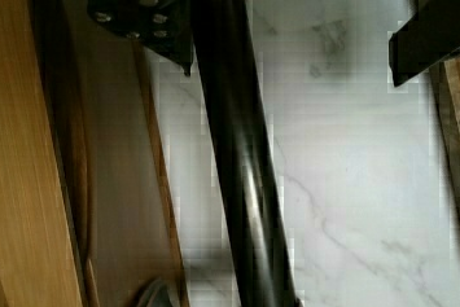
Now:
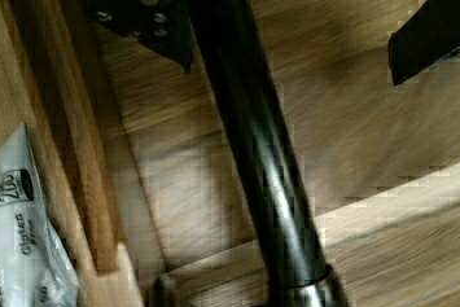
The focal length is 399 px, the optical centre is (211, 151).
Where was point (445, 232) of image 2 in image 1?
out of view
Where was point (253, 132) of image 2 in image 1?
moved
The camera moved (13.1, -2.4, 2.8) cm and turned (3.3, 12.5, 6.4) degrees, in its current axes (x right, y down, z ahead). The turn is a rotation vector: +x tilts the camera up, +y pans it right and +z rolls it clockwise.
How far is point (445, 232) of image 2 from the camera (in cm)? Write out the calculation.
Match in image 1: out of view, so can't triangulate
Estimated depth ≈ 22.0 cm
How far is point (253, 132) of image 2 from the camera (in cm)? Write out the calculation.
Match in image 1: it moved, so can't triangulate
Estimated depth ≈ 14.0 cm
